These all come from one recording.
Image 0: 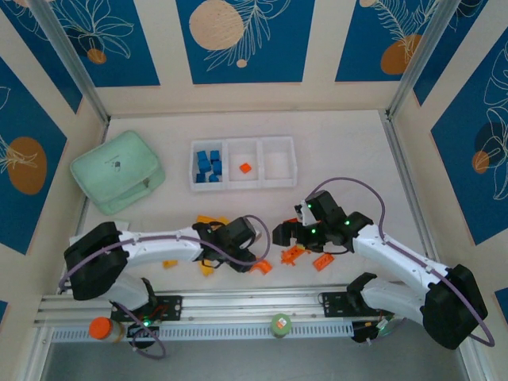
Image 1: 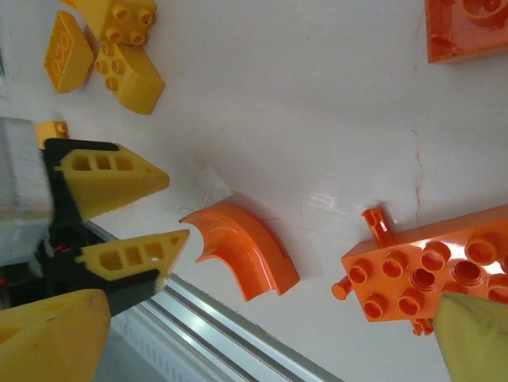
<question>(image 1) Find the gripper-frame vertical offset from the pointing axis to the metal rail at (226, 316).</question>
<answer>124 millimetres down</answer>
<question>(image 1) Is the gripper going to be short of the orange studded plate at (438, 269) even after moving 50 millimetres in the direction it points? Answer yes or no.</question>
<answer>no</answer>
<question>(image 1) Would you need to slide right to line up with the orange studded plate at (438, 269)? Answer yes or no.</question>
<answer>yes</answer>
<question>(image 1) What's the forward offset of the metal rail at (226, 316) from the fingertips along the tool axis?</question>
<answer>109 millimetres</answer>
